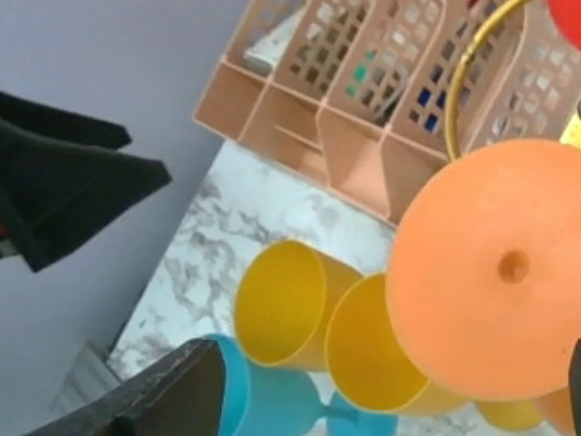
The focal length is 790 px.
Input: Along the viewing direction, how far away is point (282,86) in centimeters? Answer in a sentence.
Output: The depth is 71.2 cm.
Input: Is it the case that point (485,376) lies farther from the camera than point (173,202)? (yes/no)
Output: no
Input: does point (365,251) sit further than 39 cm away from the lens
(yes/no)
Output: yes
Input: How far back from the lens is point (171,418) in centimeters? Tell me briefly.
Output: Estimated at 12.1 cm.
